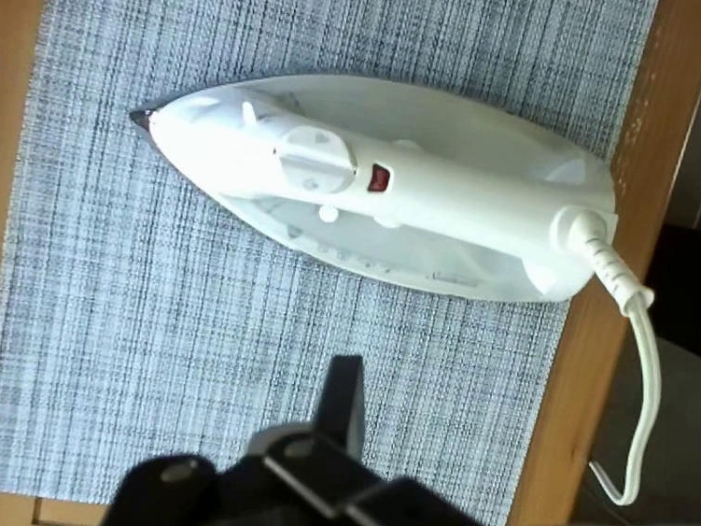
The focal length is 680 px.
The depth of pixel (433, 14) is 40 cm.
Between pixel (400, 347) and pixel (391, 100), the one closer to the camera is pixel (391, 100).
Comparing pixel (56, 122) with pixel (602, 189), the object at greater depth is pixel (56, 122).
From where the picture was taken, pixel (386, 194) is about 28 cm away.
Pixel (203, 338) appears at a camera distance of 41 cm.
